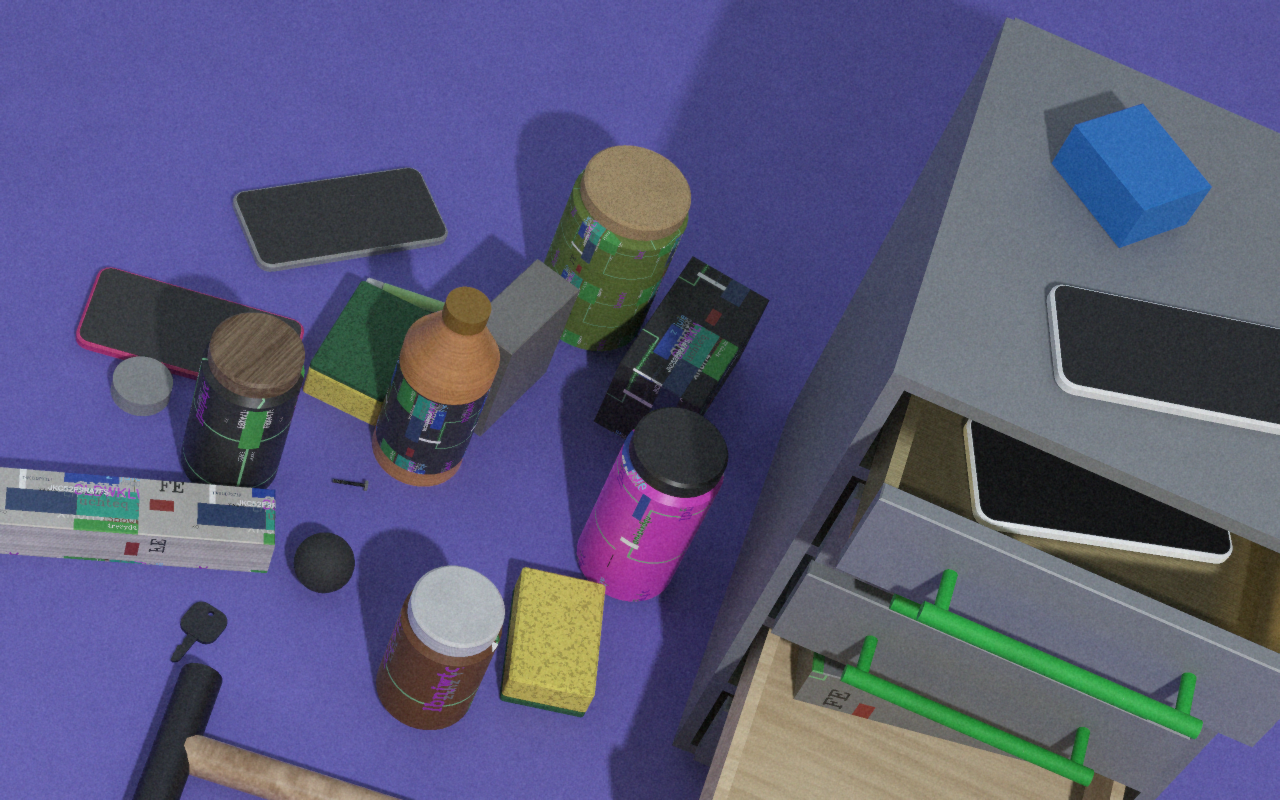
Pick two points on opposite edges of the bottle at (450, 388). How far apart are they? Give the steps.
Physical size ≈ 6.3 cm
Edges: (394, 370), (484, 400)
Size in pixels = √((484 - 394)² + (400 - 370)²) = 95 px
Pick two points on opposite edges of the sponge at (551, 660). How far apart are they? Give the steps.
Physical size ≈ 9.2 cm
Edges: (545, 709), (562, 575)
Size in pixels = √((562 - 545)² + (709 - 575)²) = 135 px
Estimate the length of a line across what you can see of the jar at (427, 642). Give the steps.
Physical size ≈ 6.2 cm
Edges: (394, 627), (486, 668)
Size in pixels = √((486 - 394)² + (668 - 627)²) = 101 px
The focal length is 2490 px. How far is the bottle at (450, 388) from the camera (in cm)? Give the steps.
Depth = focal length × physical size / size in pixels = 2490 × 6.3 / 95 = 165.1 cm
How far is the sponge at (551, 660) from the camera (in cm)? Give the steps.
Depth = focal length × physical size / size in pixels = 2490 × 9.2 / 135 = 169.7 cm
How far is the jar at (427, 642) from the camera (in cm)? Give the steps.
Depth = focal length × physical size / size in pixels = 2490 × 6.2 / 101 = 152.9 cm
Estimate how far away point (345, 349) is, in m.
1.717
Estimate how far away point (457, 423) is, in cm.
165.6
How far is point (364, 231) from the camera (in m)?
1.819
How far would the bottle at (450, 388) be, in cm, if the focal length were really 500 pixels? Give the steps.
Depth = focal length × physical size / size in pixels = 500 × 6.3 / 95 = 33.2 cm
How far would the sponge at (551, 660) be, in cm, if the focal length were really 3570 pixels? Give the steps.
Depth = focal length × physical size / size in pixels = 3570 × 9.2 / 135 = 243.3 cm
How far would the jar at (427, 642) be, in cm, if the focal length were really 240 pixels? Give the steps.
Depth = focal length × physical size / size in pixels = 240 × 6.2 / 101 = 14.7 cm
